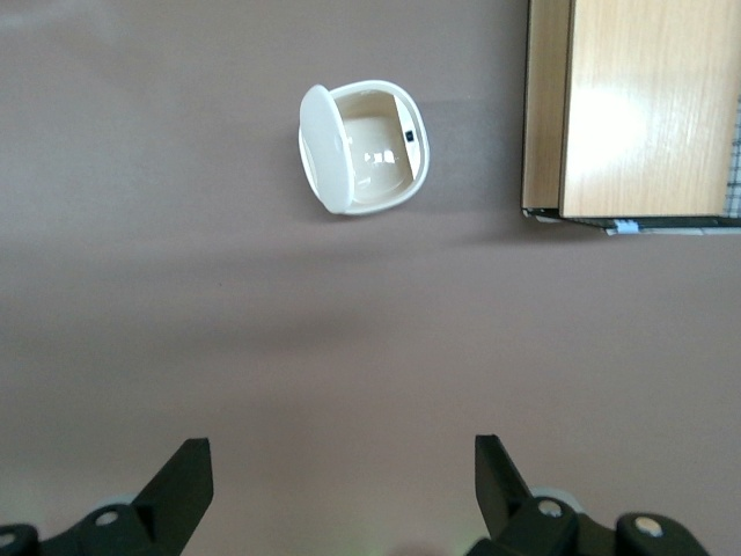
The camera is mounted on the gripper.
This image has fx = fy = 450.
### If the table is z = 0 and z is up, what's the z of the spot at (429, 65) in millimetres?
0 mm

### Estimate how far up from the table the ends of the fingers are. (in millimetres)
473 mm

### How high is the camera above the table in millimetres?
613 mm

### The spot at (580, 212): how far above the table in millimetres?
165 mm

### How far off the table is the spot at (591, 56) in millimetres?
167 mm

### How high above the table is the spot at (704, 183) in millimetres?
164 mm

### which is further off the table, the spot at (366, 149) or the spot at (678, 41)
the spot at (678, 41)

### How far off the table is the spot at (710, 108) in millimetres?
164 mm

